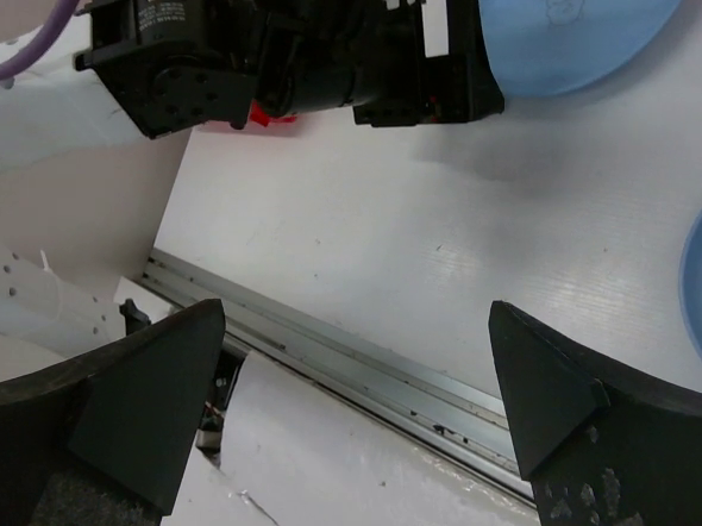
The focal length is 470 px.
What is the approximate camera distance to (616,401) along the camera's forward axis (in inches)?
2.82

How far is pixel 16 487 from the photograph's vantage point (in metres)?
0.07

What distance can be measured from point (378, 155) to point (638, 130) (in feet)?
0.83

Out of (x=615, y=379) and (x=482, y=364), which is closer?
(x=615, y=379)

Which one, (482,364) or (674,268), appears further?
(482,364)

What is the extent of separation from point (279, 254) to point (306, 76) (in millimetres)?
326

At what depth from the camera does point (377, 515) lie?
416 mm

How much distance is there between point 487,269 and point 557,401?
31.6cm

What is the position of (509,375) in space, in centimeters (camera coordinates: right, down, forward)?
(4.3, 3.1, 12.6)

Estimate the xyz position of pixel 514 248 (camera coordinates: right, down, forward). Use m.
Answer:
(0.138, -0.013, 0.388)

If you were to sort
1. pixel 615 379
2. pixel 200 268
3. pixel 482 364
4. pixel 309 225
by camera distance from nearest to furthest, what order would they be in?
pixel 615 379, pixel 482 364, pixel 309 225, pixel 200 268

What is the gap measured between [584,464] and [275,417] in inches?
18.72

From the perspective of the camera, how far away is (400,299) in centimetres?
45.4

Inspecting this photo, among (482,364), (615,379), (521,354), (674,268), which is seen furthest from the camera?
(482,364)

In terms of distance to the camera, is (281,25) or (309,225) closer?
(281,25)

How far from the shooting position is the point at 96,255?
0.80m

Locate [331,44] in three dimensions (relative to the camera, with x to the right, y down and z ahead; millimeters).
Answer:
(-12, -133, 281)

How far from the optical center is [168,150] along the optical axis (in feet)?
2.76

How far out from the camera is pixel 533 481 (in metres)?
0.11

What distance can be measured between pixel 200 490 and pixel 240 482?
0.08 metres

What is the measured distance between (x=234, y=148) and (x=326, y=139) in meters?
0.20

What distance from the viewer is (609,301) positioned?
1.086 feet

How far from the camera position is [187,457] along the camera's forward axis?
12.7 cm
